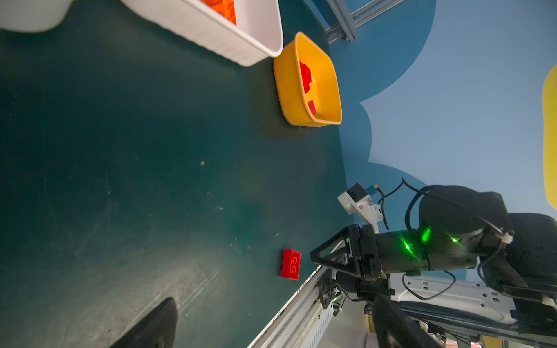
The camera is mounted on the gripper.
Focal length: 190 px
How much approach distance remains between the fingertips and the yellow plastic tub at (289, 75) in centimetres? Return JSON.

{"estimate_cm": 36.3}

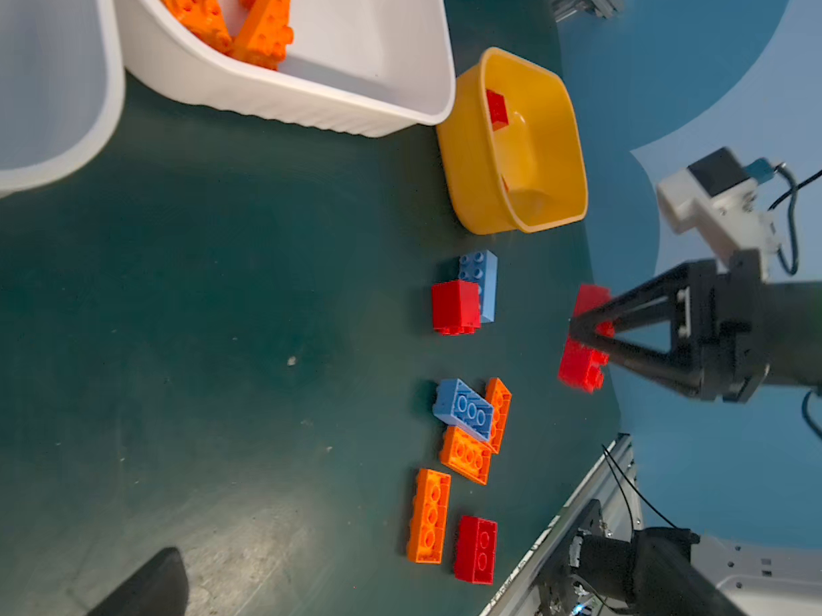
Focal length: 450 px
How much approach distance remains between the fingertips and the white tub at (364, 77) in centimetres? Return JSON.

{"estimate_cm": 33.4}

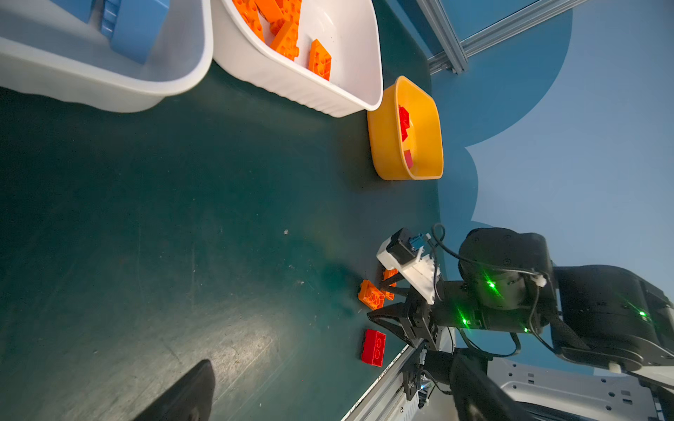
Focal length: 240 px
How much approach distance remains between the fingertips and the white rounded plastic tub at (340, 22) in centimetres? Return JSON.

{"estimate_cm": 37.0}

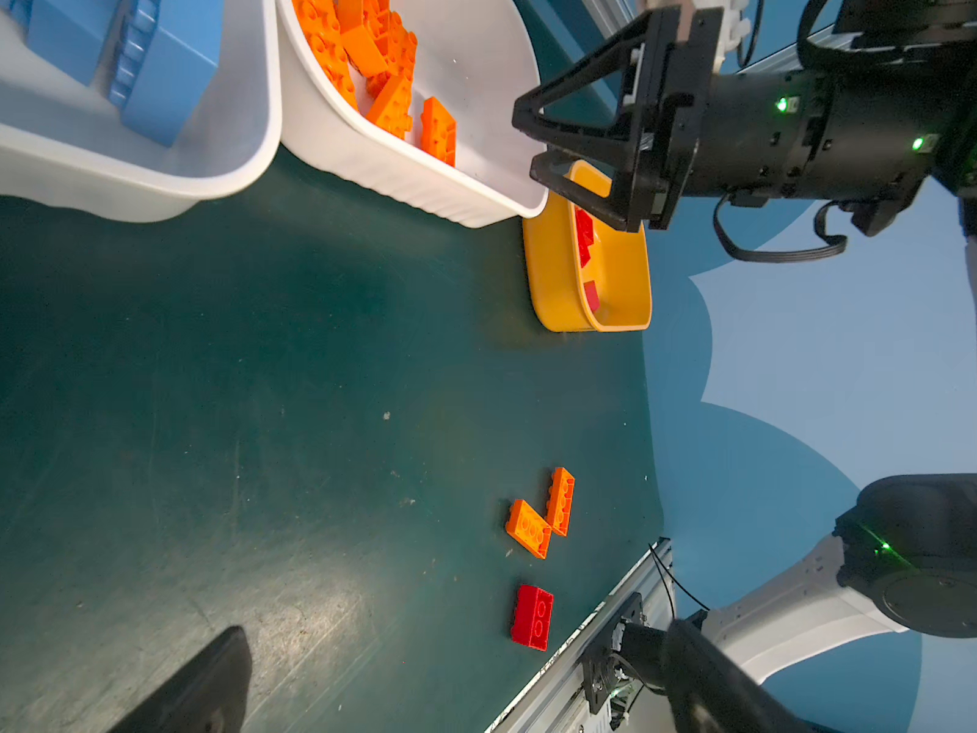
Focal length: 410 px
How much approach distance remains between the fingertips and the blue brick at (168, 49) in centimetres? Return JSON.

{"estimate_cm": 12.0}

